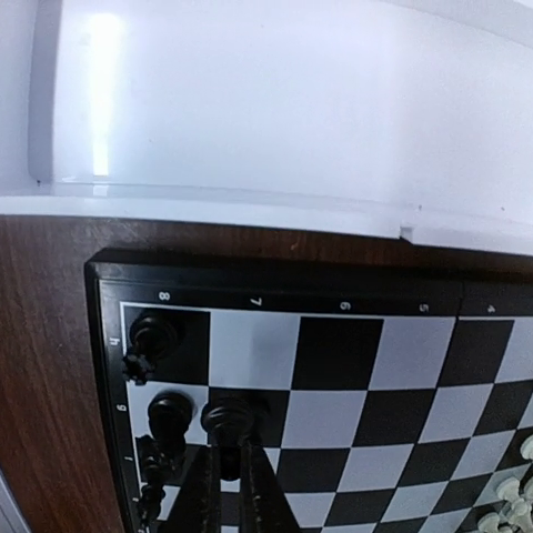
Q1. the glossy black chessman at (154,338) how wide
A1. 1.4 centimeters

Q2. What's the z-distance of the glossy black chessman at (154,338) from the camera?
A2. 12.5 centimeters

